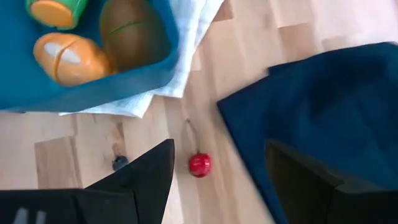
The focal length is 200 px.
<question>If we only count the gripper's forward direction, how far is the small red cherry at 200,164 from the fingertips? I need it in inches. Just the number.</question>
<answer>2</answer>
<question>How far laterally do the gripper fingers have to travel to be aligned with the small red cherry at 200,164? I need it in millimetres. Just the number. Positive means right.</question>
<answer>-13</answer>
